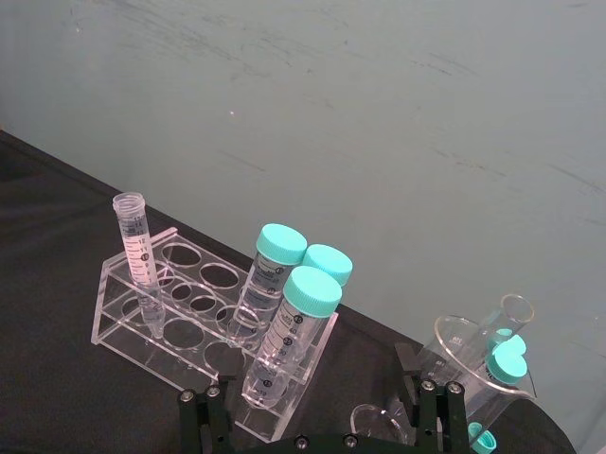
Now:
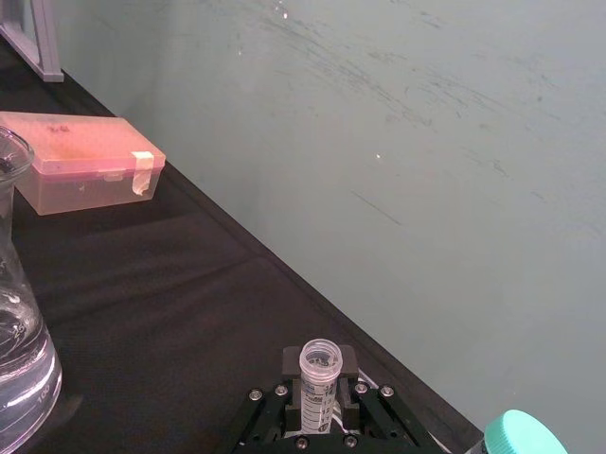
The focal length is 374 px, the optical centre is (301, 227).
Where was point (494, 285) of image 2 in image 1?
[347, 205]
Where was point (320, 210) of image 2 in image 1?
[192, 172]
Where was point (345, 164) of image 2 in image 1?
[204, 124]
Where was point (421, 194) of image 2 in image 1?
[274, 139]
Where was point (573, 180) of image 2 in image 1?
[382, 105]
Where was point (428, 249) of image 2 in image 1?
[290, 187]
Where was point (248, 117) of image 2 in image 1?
[102, 95]
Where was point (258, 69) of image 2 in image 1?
[100, 44]
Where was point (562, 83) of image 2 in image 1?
[358, 27]
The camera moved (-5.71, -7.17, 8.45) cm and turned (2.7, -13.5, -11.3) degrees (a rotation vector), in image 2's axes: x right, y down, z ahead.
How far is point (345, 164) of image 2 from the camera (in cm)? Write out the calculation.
In image 1: (204, 124)
Lens distortion: small
Without the rotation = (204, 124) rotated by (-2.7, 13.5, 11.3) degrees = (314, 137)
Parallax in x = 314 - 345 = -31 px
Pixels from centre = 314 - 301 = 13 px
Depth = (focal length · move right - pixels from centre · move ahead) / parallax = (374 · (-5.71) - 13 · 8.45) / (-31) = (-2135.54 - 109.85) / (-31) = -2245.39 / (-31) = 72.4 cm
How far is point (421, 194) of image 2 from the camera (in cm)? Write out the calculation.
In image 1: (274, 139)
Lens distortion: small
Without the rotation = (274, 139) rotated by (-2.7, 13.5, 11.3) degrees = (378, 161)
Parallax in x = 378 - 421 = -43 px
Pixels from centre = 378 - 301 = 77 px
Depth = (focal length · move right - pixels from centre · move ahead) / parallax = (374 · (-5.71) - 77 · 8.45) / (-43) = (-2135.54 - 650.65) / (-43) = -2786.19 / (-43) = 64.8 cm
